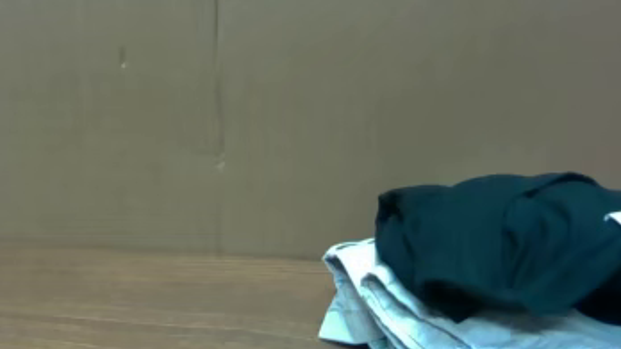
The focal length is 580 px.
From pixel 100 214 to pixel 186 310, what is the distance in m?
0.189

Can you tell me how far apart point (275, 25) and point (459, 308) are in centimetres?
31.4

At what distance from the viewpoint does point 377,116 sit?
59.2 cm

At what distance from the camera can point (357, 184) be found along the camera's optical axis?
0.619 m

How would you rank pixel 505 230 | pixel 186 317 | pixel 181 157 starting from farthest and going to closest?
pixel 181 157 > pixel 186 317 > pixel 505 230

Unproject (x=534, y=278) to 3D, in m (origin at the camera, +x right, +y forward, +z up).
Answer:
(0.133, 0.373, -0.063)

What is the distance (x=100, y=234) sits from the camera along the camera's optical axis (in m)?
0.657

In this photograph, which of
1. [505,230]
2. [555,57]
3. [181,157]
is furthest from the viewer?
[181,157]

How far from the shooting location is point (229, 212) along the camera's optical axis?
639 millimetres

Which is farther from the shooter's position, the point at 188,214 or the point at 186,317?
the point at 188,214

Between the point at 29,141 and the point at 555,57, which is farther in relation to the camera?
the point at 29,141

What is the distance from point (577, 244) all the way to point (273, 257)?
34.8cm

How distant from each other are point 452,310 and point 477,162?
0.242 m

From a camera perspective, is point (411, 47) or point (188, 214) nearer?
point (411, 47)

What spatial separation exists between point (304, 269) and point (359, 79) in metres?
0.210

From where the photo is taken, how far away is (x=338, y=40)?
0.567 meters

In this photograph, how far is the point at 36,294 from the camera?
54.5cm

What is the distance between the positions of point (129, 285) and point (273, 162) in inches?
7.80

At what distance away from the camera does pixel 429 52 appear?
1.865ft

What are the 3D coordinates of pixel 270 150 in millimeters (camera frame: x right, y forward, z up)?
(-44, 610, 25)

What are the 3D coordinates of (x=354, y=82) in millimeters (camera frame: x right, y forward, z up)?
(40, 581, 90)

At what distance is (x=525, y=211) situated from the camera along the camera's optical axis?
415 millimetres

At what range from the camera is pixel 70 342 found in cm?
47.2
